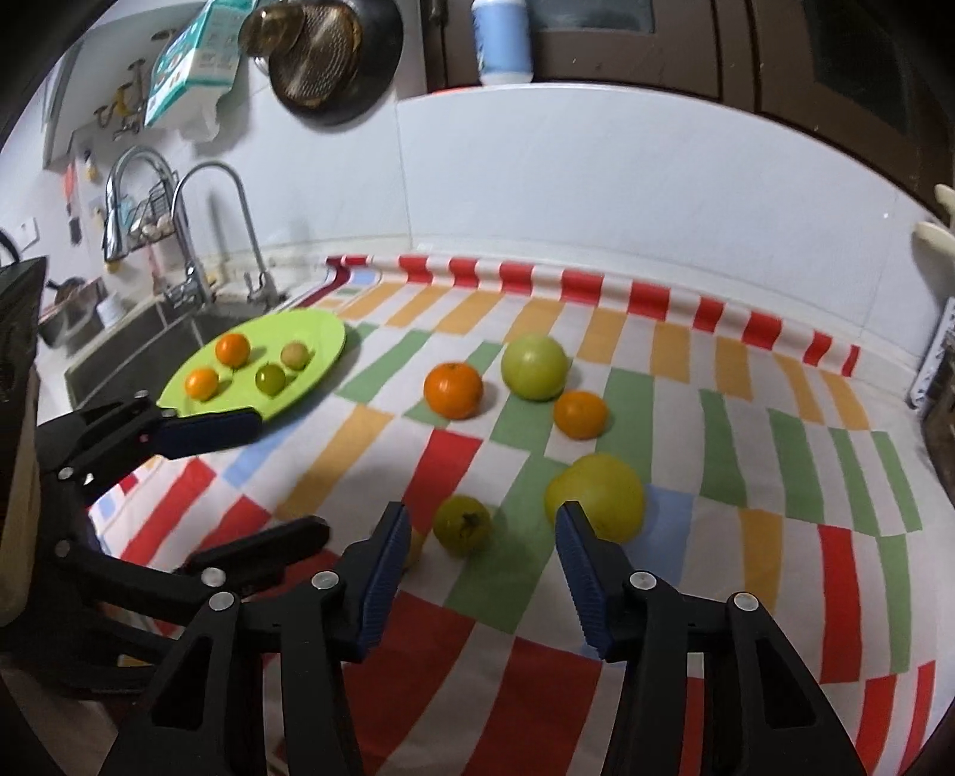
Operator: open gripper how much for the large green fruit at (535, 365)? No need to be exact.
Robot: Approximately 5 cm
